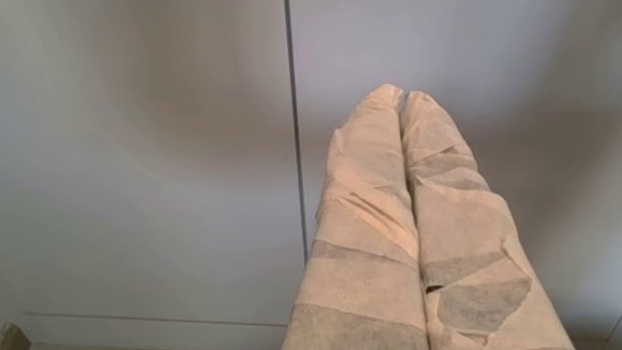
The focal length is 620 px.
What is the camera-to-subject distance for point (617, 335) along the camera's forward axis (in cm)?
93.5

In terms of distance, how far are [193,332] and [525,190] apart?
596mm

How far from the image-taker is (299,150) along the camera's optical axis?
2.258 feet

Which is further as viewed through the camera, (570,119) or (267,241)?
(267,241)

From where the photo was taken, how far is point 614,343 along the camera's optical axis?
3.134 ft

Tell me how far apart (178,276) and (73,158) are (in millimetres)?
256

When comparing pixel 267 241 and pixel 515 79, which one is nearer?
pixel 515 79

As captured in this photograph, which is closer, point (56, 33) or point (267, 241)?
point (56, 33)

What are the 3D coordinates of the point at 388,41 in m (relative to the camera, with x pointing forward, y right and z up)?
(0.569, 0.072, 0.124)

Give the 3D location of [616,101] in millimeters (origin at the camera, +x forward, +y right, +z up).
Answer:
(599, 304, 73)

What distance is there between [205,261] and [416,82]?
1.387 ft

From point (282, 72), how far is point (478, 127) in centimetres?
21.1

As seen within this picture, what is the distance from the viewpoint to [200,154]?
704mm

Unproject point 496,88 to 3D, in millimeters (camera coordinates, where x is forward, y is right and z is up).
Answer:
(599, 182, 86)

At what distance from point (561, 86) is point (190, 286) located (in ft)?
1.938

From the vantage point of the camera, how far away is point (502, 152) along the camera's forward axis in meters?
0.665

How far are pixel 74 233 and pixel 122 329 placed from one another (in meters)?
0.265

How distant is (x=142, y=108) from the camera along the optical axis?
0.655 m

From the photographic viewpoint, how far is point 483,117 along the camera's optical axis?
2.064 feet

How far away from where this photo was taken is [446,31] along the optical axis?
0.555m

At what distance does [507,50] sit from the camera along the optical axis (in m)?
0.565
